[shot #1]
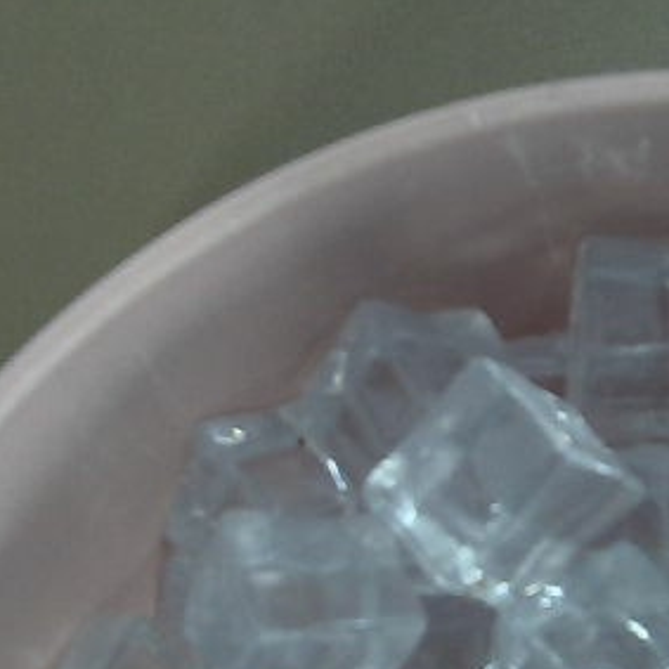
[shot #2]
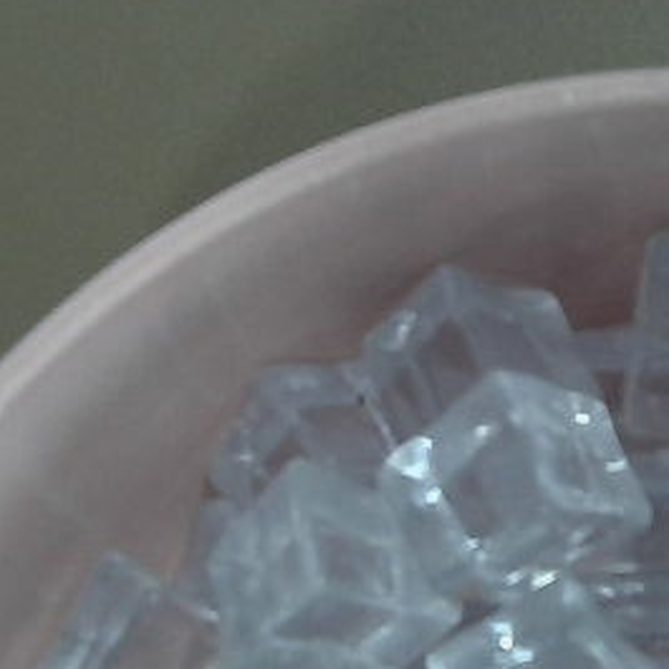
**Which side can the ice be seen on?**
Right

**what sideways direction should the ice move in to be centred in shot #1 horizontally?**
Left

